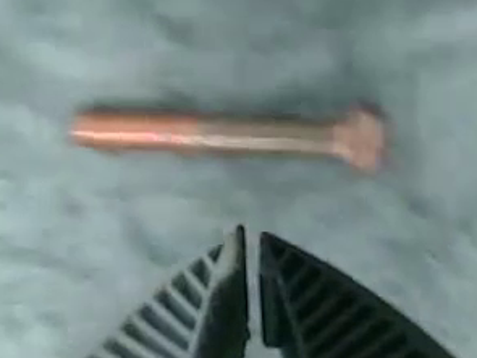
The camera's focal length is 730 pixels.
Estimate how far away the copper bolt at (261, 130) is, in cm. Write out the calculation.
Physical span ≈ 7.7 cm
Edges: (74, 115), (385, 140)
Apparent span = √((385 - 74)² + (140 - 115)²) = 312 px
Depth = focal length × physical span / apparent span = 730 × 7.7 / 312 = 18.0 cm
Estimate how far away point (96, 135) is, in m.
0.18
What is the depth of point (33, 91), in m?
0.18
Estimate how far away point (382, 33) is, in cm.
17.8
